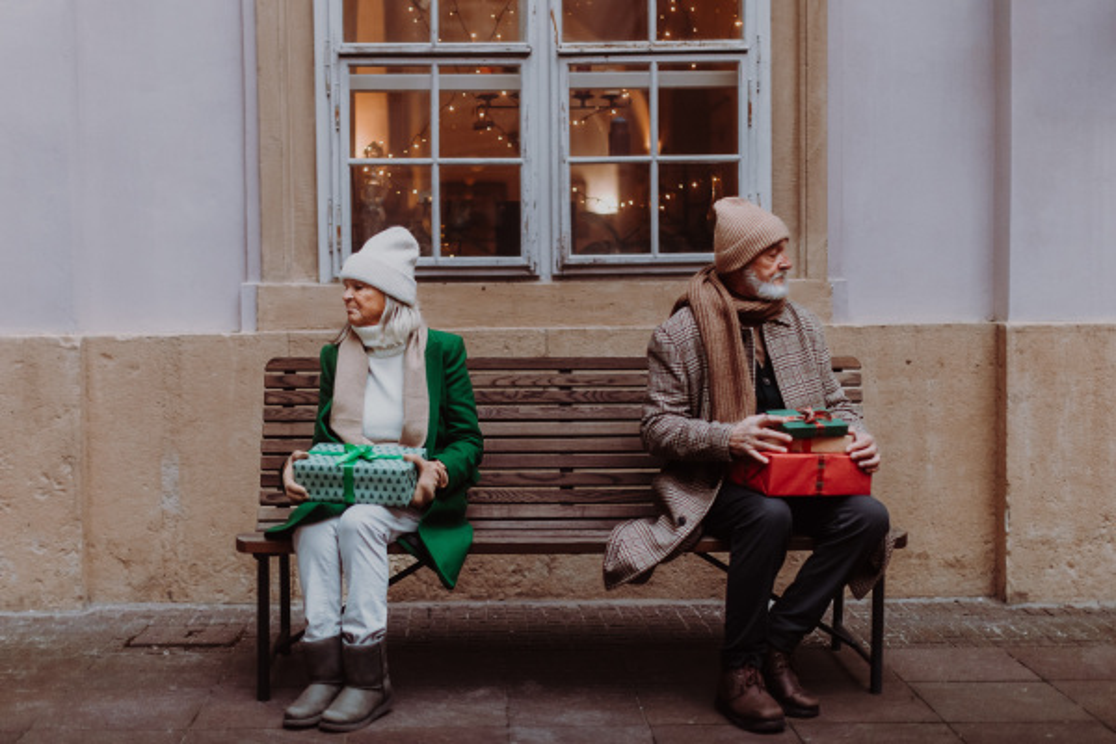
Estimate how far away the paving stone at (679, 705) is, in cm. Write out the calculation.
Edge pixels: (641, 706), (714, 705)
Real size ~ 25.1 cm
Apparent size = sqrt((714 - 641)**2 + (706 - 705)**2) = 73 px
Focal length ~ 1280 px
Depth = focal length * real size / apparent size = 1280 * 25.1 / 73 = 440.1 cm
